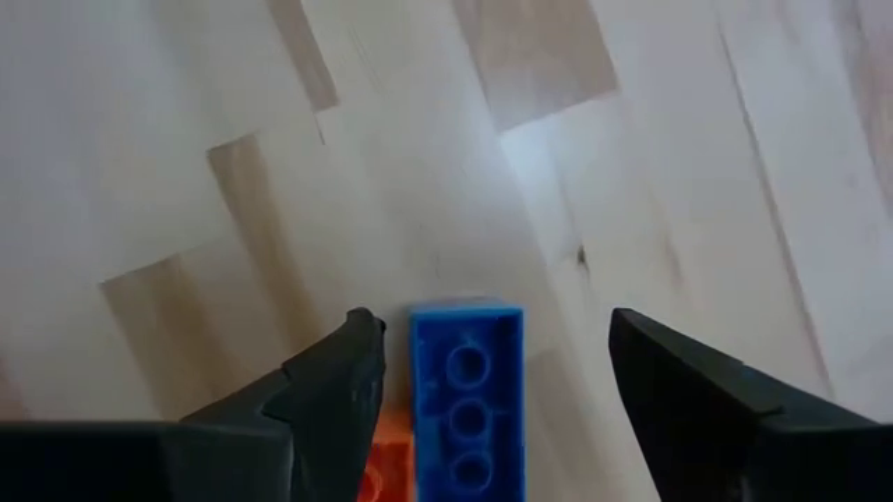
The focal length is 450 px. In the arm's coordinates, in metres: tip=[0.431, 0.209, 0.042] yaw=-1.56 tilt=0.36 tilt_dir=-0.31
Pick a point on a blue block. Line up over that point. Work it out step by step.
Blue block: pixel (468, 398)
Where the gripper would land: (481, 317)
Gap right in the picture ≈ -0.003 m
Gap up in the picture ≈ -0.023 m
Picture right, in the arm's axes = (cos(yaw), sin(yaw)) = (cos(-1.56), sin(-1.56)) = (0.011, -1.000)
Picture up, in the arm's axes = (-sin(yaw), cos(yaw)) = (1.000, 0.011)
Move = gap right × picture right + gap up × picture up = -0.003 × (0.011, -1.000) + (-0.023) × (1.000, 0.011) = (-0.023, 0.003) m
New position = tip + move = (0.431, 0.209) + (-0.023, 0.003) = (0.408, 0.212) m
Length of the move = √((-0.023)² + 0.003²) = 0.023 m
Already lined up (within 0.02 m)? 0.023 ≥ 0.02, so no
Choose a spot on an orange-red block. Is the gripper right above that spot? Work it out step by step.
Orange-red block: pixel (384, 467)
Where the gripper would land: (481, 317)
Gap right in the picture ≈ -0.026 m
Gap up in the picture ≈ -0.042 m
Picture right, in the arm's axes = (cos(yaw), sin(yaw)) = (cos(-1.56), sin(-1.56)) = (0.011, -1.000)
Picture up, in the arm's axes = (-sin(yaw), cos(yaw)) = (1.000, 0.011)
Move = gap right × picture right + gap up × picture up = -0.026 × (0.011, -1.000) + (-0.042) × (1.000, 0.011) = (-0.042, 0.026) m
New position = tip + move = (0.431, 0.209) + (-0.042, 0.026) = (0.389, 0.235) m
Length of the move = √((-0.042)² + 0.026²) = 0.049 m
Lined up (within 0.02 m)? 0.049 ≥ 0.02, so no
